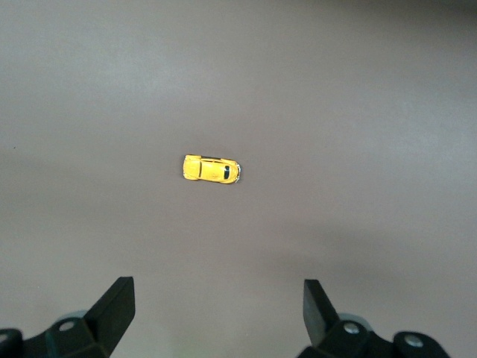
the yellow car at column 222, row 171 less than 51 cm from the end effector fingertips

yes

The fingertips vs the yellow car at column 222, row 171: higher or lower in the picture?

lower

